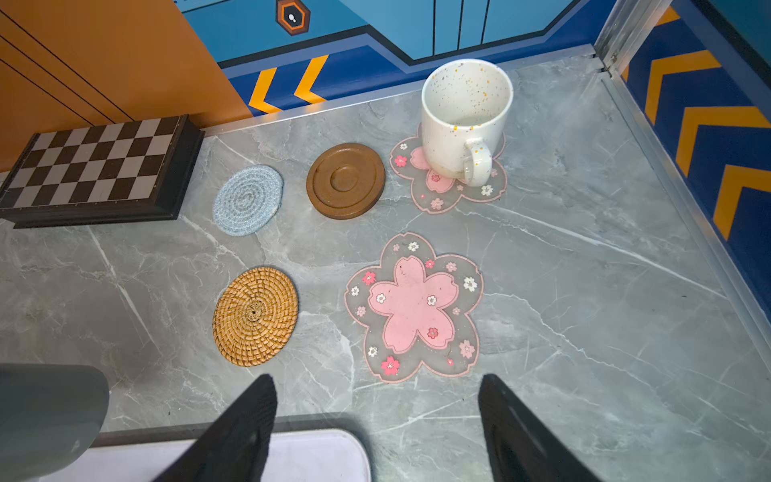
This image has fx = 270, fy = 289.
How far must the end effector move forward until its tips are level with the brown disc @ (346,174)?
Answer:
307 mm
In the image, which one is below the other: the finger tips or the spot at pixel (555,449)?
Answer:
the spot at pixel (555,449)
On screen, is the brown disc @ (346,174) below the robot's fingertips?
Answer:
no
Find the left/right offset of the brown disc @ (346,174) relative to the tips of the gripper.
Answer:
45 mm left
